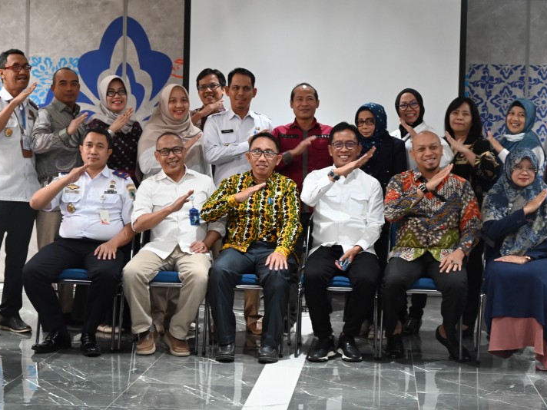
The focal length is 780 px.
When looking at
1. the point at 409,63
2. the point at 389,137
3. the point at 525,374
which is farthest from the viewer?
the point at 409,63

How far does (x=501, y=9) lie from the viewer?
6544 millimetres

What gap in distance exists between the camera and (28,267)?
14.8 feet

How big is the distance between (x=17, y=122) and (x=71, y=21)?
2097 mm

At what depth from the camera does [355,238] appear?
4.67 meters

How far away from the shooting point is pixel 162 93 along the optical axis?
507cm

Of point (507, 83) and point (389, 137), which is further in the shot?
point (507, 83)

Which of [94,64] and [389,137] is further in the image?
[94,64]

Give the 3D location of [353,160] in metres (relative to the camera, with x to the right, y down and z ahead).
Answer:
(0.49, -0.27, 4.74)

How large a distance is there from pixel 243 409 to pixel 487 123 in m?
3.96

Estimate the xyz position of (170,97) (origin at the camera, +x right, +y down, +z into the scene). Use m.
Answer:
(-0.66, -0.69, 4.99)

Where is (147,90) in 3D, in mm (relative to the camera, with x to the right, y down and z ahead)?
(-1092, -992, 6781)

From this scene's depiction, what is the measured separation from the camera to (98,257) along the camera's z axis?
15.0ft

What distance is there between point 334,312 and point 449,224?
5.56 ft

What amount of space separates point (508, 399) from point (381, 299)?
97cm

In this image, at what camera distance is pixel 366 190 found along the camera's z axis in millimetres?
4743

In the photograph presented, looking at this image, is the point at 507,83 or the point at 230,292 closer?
the point at 230,292

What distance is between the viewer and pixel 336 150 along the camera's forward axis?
4.68 meters

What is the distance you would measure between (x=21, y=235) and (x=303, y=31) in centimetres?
269

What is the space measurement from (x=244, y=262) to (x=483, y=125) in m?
3.02

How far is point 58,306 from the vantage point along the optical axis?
455cm

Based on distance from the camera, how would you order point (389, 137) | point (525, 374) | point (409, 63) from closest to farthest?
point (525, 374)
point (389, 137)
point (409, 63)

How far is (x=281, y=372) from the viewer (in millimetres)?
4179
